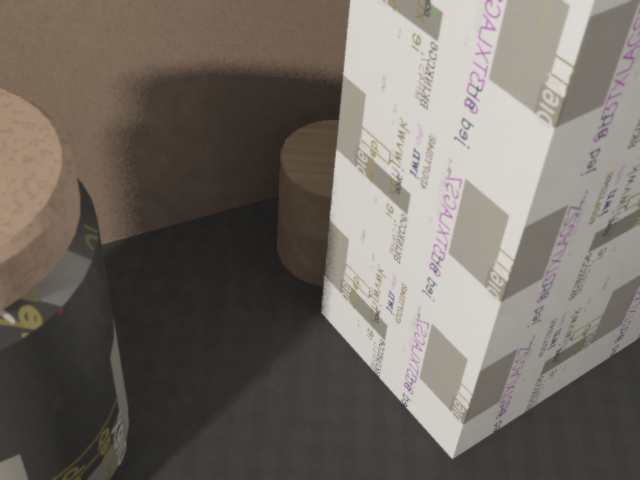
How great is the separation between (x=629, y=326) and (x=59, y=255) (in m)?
0.182

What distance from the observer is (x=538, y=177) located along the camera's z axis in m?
0.183

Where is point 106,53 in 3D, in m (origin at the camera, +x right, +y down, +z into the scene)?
(-0.062, -0.054, 0.261)

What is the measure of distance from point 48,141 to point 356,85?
7.9 centimetres

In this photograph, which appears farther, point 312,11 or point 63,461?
point 312,11

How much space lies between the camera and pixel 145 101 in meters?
0.279

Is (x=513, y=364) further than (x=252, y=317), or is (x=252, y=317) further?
(x=252, y=317)

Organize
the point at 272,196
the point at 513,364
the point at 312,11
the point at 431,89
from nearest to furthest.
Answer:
the point at 431,89, the point at 513,364, the point at 312,11, the point at 272,196

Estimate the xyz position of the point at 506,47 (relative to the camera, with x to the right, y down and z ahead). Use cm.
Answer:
(3.6, -3.8, 17.6)

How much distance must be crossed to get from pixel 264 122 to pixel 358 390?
97 millimetres

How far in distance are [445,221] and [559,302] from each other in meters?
0.041

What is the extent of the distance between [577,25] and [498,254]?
6.1 centimetres

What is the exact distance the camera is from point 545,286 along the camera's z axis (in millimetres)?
220

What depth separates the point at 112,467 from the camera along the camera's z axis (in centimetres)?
23.4

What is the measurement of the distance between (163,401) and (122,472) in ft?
0.096

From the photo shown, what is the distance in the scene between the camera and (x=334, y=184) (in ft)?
0.834

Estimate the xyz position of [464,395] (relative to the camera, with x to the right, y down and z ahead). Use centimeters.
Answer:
(3.9, 4.1, 24.0)

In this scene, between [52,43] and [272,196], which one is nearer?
[52,43]

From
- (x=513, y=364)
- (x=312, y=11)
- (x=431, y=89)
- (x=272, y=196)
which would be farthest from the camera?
(x=272, y=196)

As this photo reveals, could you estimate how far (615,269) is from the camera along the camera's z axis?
242 millimetres

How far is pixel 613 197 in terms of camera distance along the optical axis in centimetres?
21.1

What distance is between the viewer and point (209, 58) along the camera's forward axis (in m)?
0.279

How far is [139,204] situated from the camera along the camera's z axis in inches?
12.07
